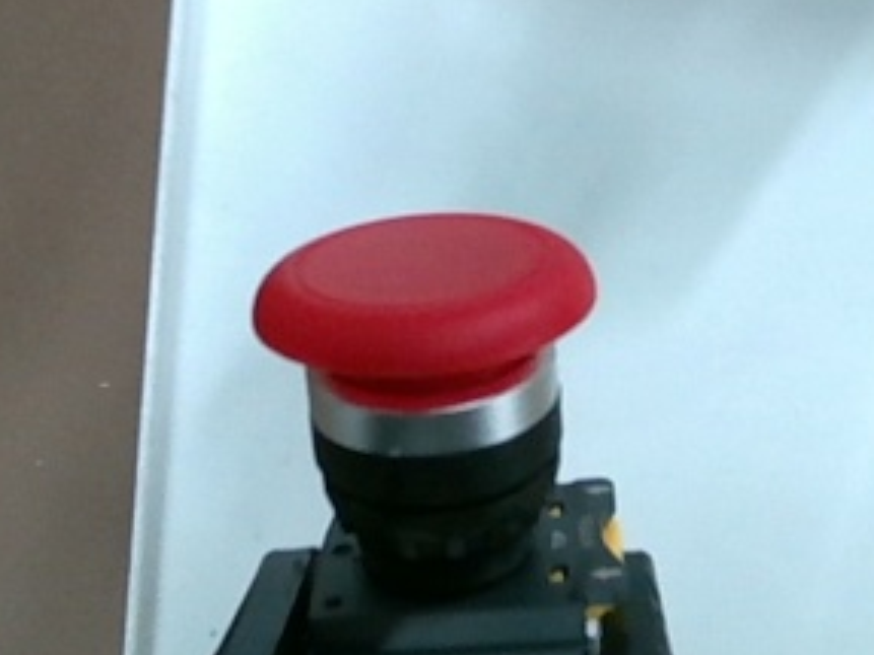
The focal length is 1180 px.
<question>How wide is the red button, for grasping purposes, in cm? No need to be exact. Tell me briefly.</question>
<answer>Looks like 4 cm.</answer>
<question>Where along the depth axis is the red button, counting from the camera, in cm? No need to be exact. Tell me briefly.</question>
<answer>Somewhere near 13 cm.</answer>
